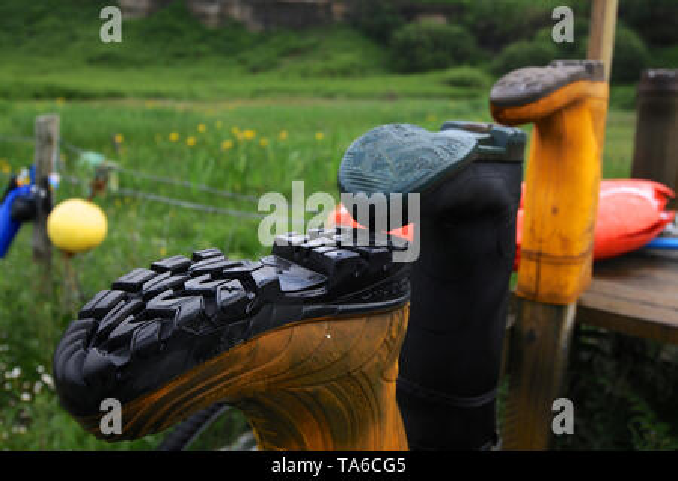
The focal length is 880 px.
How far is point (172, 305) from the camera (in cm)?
130.1
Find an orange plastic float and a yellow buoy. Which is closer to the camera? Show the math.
Orange plastic float: at (613, 216), depth ≈ 226.6 cm
Yellow buoy: at (77, 225), depth ≈ 258.5 cm
Compare the depths: 226.6 < 258.5
Closer to the camera: orange plastic float
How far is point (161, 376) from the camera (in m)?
1.296
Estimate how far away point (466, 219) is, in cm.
164.4
